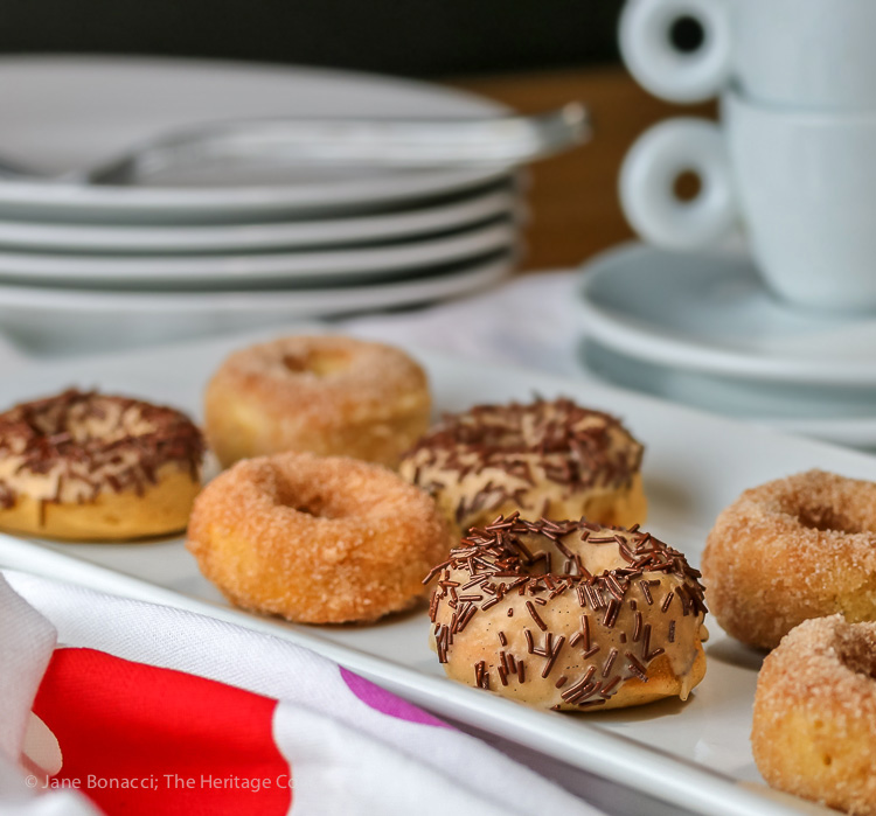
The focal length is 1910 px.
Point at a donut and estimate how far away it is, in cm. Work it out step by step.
Pixel: (568, 615)
Endpoints: (432, 599), (706, 632)
Apparent span = √((706 − 432)² + (632 − 599)²) = 276 px
Actual span ≈ 5.2 cm
Distance from the camera = focal length × actual span ÷ apparent span = 1910 × 5.2 ÷ 276 = 36.0 cm
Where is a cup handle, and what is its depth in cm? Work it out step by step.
Pixel: (661, 179)
Endpoints: (673, 119), (685, 249)
Apparent span = √((685 − 673)² + (249 − 119)²) = 131 px
Actual span ≈ 3.7 cm
Distance from the camera = focal length × actual span ÷ apparent span = 1910 × 3.7 ÷ 131 = 53.9 cm
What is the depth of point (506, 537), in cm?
38.0
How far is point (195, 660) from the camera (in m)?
0.349
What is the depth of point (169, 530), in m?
0.444
